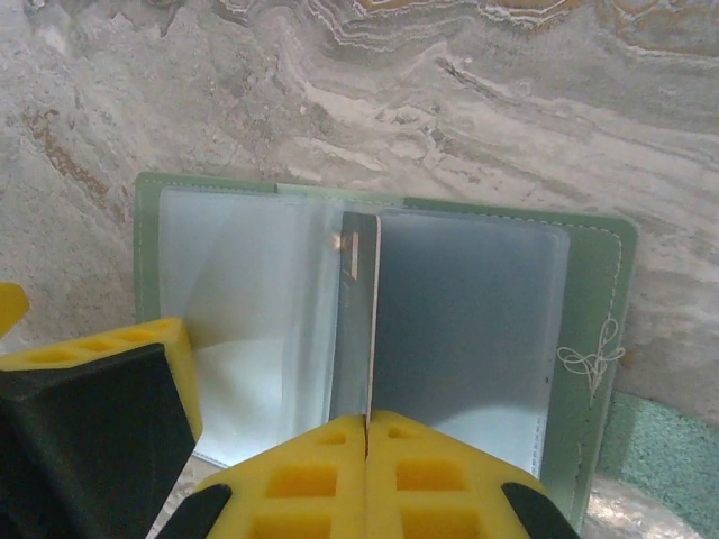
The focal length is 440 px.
As for the spot at (x=669, y=509) and the spot at (x=65, y=181), the farther away is the spot at (x=65, y=181).
Relative to the spot at (x=19, y=425), the spot at (x=214, y=44) is further back by 3 in.
The distance between the lens and the spot at (x=301, y=292) is 5 in.
From the lens, the spot at (x=460, y=143) is about 5 in away.
Between the spot at (x=460, y=143) and the spot at (x=214, y=44), the distance is 4 in.
